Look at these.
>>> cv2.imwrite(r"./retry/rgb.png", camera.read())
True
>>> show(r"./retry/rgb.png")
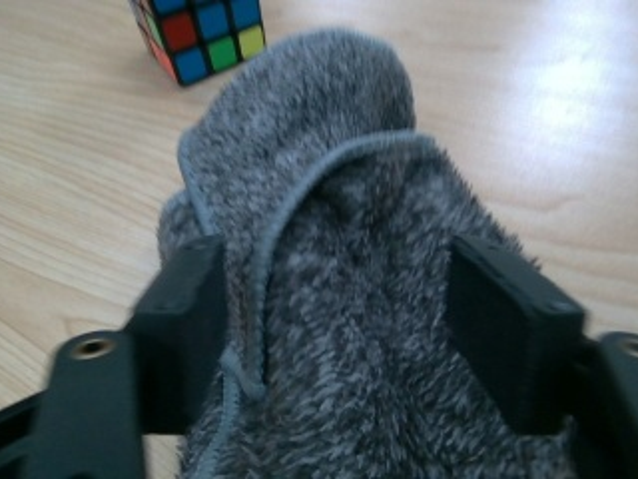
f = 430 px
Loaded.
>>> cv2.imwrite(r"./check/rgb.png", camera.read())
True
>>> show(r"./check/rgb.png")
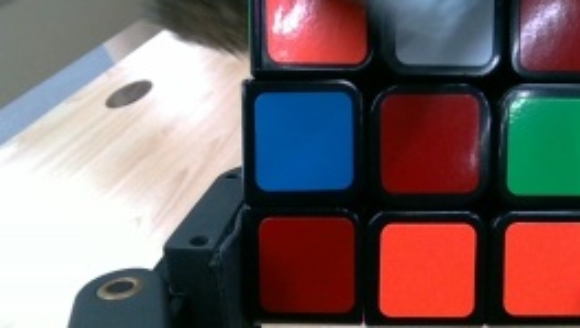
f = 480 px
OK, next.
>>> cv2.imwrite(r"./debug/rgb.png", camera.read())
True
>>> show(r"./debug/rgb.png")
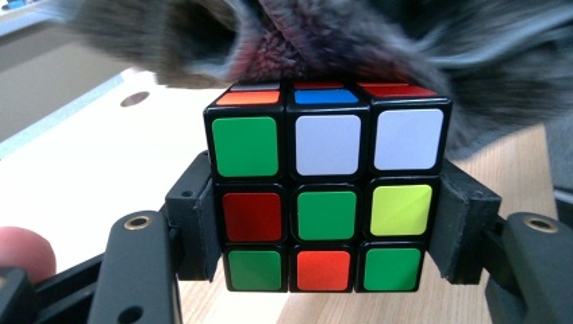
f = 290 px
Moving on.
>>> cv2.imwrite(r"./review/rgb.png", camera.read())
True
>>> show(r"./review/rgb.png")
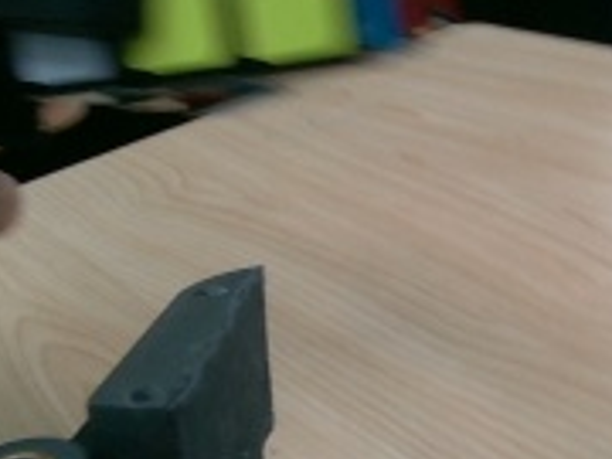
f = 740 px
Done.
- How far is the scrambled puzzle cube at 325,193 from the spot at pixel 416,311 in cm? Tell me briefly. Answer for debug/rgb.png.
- Approximately 12.7 centimetres.
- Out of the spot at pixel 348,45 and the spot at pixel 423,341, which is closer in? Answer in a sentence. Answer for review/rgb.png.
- That's the spot at pixel 348,45.
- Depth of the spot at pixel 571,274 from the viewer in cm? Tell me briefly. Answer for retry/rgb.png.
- Close to 15.6 centimetres.
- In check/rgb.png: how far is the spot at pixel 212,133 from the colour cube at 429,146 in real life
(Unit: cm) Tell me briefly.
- Just about 32.9 centimetres.
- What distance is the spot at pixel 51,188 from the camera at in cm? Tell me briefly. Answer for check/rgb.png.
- Roughly 40.9 centimetres.
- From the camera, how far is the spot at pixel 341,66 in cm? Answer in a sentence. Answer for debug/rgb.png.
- The depth is 9.4 centimetres.
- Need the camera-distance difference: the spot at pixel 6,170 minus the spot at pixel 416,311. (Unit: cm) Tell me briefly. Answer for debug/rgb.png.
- by 21.2 centimetres
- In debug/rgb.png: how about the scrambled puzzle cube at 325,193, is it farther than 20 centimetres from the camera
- No
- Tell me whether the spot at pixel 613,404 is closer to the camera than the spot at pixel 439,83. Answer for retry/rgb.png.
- Yes
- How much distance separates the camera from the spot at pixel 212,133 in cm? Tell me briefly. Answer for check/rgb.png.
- Roughly 39.6 centimetres from the viewpoint.
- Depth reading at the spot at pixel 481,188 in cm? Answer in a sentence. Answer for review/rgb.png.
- It's roughly 39.7 centimetres from the lens.
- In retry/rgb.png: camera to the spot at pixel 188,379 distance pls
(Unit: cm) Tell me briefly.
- 6.9 centimetres from the camera.
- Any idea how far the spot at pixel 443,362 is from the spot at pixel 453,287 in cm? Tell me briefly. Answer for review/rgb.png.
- 5.1 centimetres or so.
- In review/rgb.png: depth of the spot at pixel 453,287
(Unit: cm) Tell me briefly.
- About 32.1 centimetres from the camera.
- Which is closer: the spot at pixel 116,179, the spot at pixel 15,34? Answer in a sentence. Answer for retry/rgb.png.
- The spot at pixel 116,179 is closest.
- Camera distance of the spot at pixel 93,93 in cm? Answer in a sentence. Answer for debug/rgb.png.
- That's 144.6 centimetres.
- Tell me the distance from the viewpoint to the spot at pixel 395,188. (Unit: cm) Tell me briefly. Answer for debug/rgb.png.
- 8.0 centimetres or so.
